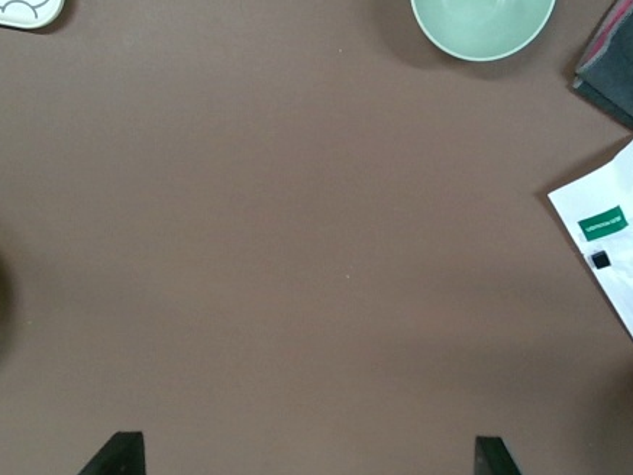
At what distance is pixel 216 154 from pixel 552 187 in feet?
1.07

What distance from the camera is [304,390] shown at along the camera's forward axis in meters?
0.59

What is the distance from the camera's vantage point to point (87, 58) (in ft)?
1.75

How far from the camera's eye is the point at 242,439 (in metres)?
0.61

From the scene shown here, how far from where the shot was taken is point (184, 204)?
55.7 centimetres

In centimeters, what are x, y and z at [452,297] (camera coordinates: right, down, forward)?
(13.8, 6.1, 56.0)

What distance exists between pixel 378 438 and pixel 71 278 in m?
0.36

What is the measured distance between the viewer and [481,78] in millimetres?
514

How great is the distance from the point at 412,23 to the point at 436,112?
0.08m

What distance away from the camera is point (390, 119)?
0.53 metres

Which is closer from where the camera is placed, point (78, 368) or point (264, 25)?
point (264, 25)

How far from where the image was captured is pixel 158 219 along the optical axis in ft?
1.84

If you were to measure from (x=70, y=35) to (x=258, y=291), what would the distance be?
11.69 inches

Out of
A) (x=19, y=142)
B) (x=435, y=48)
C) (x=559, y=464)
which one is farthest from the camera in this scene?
(x=559, y=464)

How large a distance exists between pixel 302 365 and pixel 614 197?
35.5cm

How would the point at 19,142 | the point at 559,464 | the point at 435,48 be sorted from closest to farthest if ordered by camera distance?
the point at 435,48, the point at 19,142, the point at 559,464

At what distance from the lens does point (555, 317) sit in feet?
1.83

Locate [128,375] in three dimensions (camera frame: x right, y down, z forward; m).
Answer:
(-0.198, 0.146, 0.600)

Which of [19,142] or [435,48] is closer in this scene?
[435,48]

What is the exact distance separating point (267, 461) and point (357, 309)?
0.660 ft

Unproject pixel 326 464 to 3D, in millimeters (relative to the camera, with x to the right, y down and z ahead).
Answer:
(11, 248, 609)

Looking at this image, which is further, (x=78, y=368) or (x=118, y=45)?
(x=78, y=368)

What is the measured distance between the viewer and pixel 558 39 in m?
0.50
